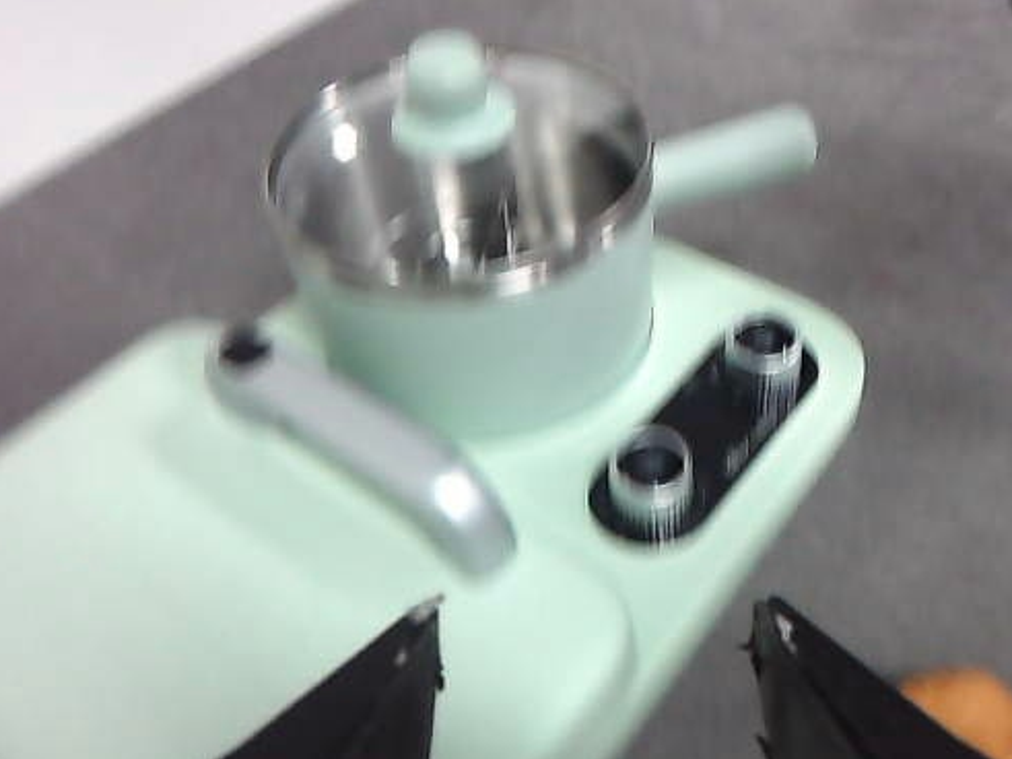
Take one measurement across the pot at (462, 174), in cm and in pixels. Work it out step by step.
Actual size: about 17.1 cm
Edge pixels: (481, 433), (563, 61)
Size in pixels = sqrt((563 - 481)^2 + (433 - 61)^2) = 381 px
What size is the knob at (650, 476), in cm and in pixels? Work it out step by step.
Actual size: about 4.5 cm
Edge pixels: (650, 425), (650, 539)
Size in pixels = 539 - 425 = 114 px
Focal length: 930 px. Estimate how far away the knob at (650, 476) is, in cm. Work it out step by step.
Distance = focal length * actual size / size in pixels = 930 * 4.5 / 114 = 36.7 cm
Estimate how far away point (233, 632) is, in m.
0.31
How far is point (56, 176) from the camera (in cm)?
66.2
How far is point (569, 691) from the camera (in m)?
0.29
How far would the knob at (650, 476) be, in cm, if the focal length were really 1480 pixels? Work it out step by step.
Distance = focal length * actual size / size in pixels = 1480 * 4.5 / 114 = 58.4 cm
